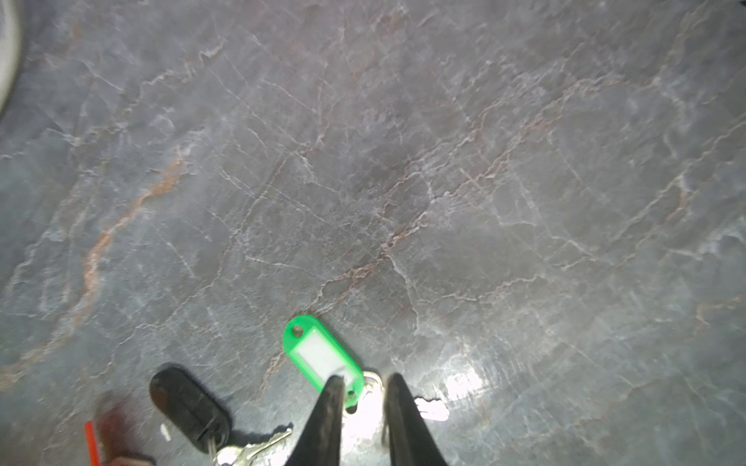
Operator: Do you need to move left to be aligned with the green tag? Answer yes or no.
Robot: Yes
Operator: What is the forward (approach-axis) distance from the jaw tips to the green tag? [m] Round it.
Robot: Approximately 0.03 m
